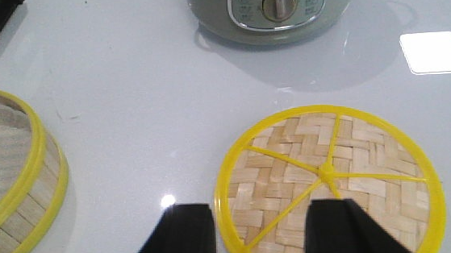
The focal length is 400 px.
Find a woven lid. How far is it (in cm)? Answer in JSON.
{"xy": [305, 154], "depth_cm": 39.8}
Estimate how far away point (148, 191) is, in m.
0.424
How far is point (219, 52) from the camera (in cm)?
56.6
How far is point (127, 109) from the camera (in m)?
0.504
